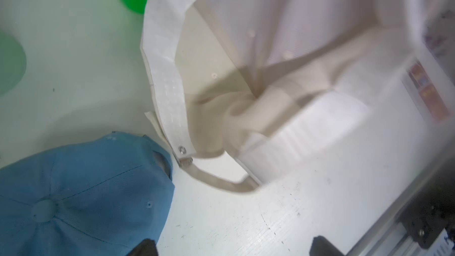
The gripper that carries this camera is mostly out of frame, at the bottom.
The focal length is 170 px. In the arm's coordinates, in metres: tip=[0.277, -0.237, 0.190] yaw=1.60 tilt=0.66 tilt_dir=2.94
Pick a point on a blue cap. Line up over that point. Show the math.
Blue cap: at (84, 197)
Where the gripper would land: (215, 202)
Offset right in the picture: about -0.123 m
Offset up in the picture: about 0.020 m
Picture right, in the arm's axes = (cos(yaw), sin(yaw)) = (cos(1.60), sin(1.60)) = (-0.029, 1.000)
Picture up, in the arm's axes = (-sin(yaw), cos(yaw)) = (-1.000, -0.029)
Move = offset right * picture right + offset up * picture up = -0.123 * (-0.029, 1.000) + 0.020 * (-1.000, -0.029) = (-0.016, -0.124) m
Goal = tip + move = (0.277, -0.237) + (-0.016, -0.124) = (0.261, -0.361) m
Distance to move = sqrt((-0.016)^2 + (-0.124)^2) = 0.125 m
Lined up to begin with (within 0.02 m)? 0.125 >= 0.02, so no
